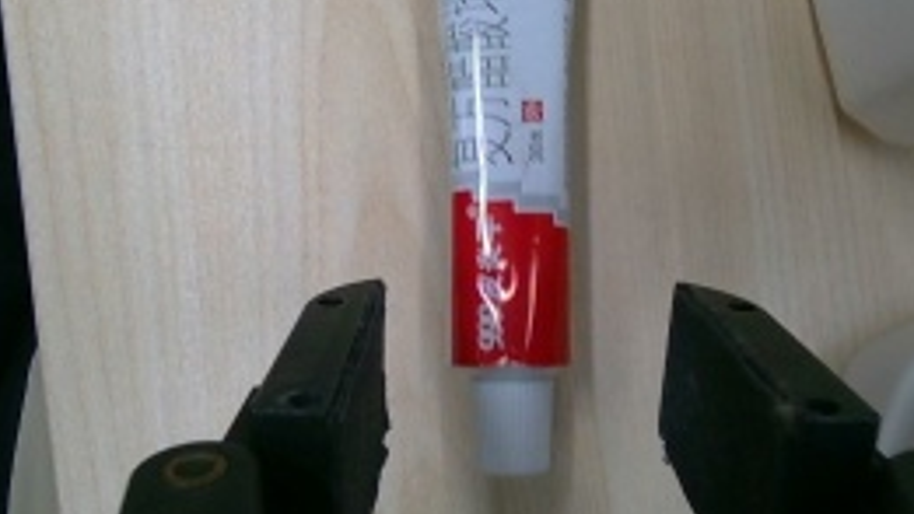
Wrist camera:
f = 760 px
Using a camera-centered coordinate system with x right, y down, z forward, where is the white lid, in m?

0.011, 0.019, 0.128

